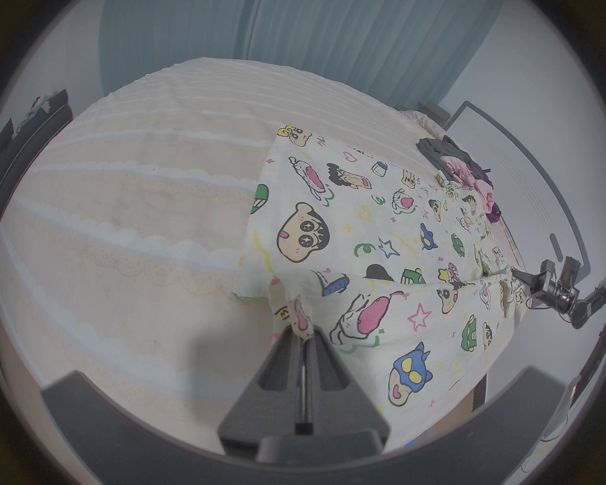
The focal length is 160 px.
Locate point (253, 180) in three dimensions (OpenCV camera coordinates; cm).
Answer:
(-4.7, -5.9, 15.0)

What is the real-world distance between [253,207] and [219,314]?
0.278 feet

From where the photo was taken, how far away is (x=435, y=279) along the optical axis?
0.480 feet

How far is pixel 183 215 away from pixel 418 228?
10.08 inches

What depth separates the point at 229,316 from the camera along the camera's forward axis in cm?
8.8

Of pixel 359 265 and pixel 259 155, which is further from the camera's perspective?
pixel 259 155

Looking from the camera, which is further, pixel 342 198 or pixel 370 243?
pixel 342 198

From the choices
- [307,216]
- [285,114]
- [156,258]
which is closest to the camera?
[156,258]

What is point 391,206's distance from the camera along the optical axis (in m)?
0.19

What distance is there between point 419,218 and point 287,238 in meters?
0.20

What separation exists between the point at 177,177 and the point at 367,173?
0.766 ft

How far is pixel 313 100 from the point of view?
0.35 m

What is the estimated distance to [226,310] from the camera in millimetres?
89

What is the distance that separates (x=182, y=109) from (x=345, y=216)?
31.3cm

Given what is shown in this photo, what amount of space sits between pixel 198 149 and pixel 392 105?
181.6cm

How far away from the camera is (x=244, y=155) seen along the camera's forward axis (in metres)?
0.17

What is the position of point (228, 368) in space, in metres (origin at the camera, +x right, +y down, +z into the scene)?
(-0.041, 0.070, 0.072)

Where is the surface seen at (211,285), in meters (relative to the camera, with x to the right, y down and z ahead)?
(-0.057, 0.027, 0.094)

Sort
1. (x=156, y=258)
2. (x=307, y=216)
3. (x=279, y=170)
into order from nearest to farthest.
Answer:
(x=156, y=258) < (x=307, y=216) < (x=279, y=170)

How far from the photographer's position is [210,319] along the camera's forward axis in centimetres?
8.3

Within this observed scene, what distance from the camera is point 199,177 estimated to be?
0.438 ft

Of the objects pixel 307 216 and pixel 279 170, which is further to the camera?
pixel 279 170

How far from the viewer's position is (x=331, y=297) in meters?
0.09
